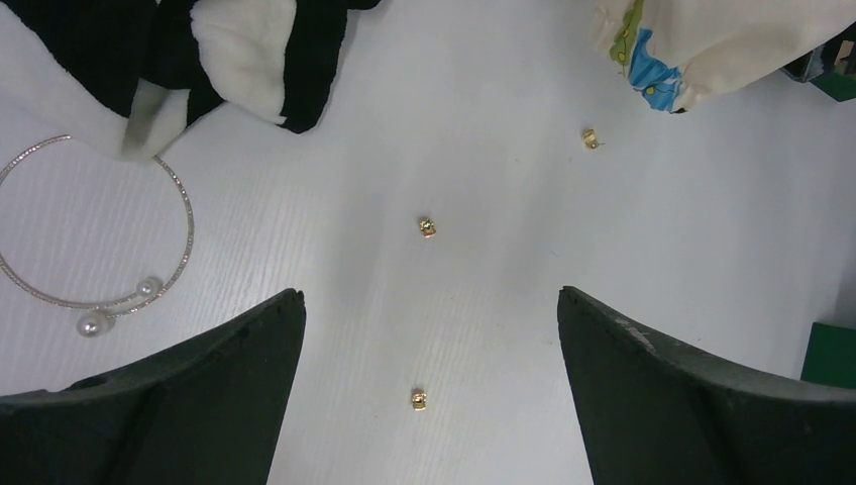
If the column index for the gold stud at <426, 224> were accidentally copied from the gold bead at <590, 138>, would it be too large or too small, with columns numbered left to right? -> Too large
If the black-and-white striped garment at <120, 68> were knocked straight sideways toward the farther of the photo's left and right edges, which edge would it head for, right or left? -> Right
